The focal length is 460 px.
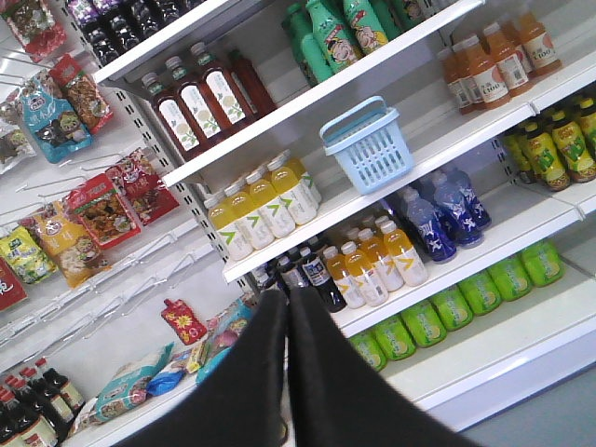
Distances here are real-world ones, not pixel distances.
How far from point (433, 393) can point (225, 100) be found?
0.929 metres

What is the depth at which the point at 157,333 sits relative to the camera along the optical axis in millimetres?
1466

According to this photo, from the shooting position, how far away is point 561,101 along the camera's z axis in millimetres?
1232

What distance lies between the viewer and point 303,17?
1.175 metres

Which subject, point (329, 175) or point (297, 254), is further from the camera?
point (329, 175)

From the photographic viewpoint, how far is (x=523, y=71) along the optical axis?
3.984 ft

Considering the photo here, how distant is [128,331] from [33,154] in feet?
2.096

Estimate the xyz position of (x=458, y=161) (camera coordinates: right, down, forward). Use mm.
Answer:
(557, -144, 1498)

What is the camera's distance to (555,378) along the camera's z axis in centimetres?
123.0

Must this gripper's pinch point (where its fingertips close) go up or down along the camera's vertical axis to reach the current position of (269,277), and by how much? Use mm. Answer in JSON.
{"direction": "down", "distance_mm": 155}

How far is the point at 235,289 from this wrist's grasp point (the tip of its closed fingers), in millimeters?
1323

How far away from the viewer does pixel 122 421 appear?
122.5 cm

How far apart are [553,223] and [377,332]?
0.570 meters

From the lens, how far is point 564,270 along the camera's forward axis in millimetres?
1380

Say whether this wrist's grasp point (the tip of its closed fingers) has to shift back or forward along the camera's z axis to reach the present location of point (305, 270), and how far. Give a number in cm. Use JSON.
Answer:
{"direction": "forward", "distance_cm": 100.0}

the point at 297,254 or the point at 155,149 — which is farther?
the point at 155,149

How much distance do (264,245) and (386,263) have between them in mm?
376

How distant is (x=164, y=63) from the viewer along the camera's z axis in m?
1.195

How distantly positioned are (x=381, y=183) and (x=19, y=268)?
47.09 inches

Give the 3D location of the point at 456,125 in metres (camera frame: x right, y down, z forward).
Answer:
(0.477, -0.227, 1.298)

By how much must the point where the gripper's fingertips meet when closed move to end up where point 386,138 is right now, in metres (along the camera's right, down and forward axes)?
(0.239, -0.192, 0.979)

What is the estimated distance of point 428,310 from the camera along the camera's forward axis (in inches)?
54.10

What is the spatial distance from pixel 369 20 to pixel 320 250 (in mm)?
568

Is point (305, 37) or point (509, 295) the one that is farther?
point (509, 295)

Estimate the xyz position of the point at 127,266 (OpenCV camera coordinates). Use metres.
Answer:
(-0.471, 0.180, 1.372)
